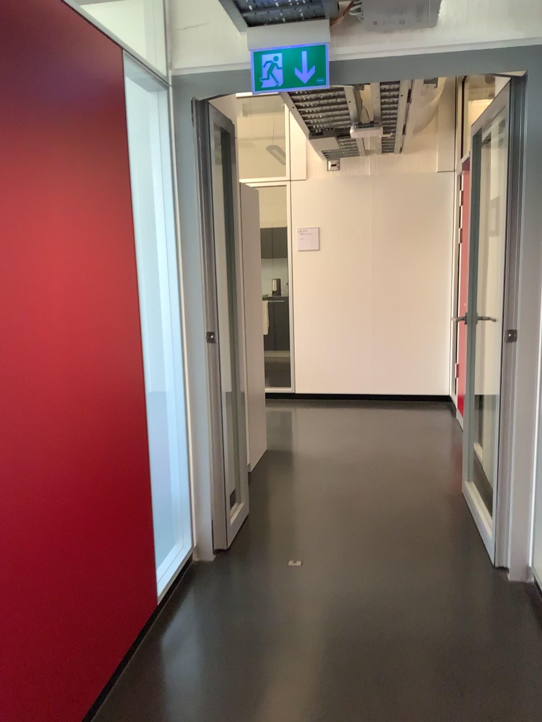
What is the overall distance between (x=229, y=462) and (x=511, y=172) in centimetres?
190

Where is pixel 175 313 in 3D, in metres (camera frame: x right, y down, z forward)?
(-0.43, -0.20, 2.67)

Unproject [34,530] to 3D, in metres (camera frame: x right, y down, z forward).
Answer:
(-0.61, 0.44, 1.55)

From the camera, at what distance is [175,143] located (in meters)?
2.60

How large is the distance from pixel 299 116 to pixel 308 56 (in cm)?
148

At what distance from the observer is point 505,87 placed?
246 cm

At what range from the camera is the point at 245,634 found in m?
2.28

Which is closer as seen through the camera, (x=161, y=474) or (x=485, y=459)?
(x=161, y=474)

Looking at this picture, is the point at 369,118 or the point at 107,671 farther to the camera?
the point at 369,118

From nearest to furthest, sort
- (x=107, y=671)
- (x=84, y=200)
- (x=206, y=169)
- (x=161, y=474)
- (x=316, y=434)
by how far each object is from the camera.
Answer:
(x=84, y=200), (x=107, y=671), (x=161, y=474), (x=206, y=169), (x=316, y=434)

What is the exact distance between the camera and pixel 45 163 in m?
1.60

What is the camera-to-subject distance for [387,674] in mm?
2057

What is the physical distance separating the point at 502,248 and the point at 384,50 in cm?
92

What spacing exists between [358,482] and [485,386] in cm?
137

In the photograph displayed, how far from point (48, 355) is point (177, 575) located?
1.43 m

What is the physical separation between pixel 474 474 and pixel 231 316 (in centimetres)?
146

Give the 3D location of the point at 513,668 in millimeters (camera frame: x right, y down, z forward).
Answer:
(833, 1068, 2074)

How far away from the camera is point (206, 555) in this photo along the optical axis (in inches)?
113

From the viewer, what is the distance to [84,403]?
182 cm

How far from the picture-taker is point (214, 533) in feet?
9.62

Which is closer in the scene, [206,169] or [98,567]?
[98,567]

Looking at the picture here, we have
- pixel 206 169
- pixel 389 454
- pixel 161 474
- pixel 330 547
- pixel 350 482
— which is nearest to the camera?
pixel 161 474

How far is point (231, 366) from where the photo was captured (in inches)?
125
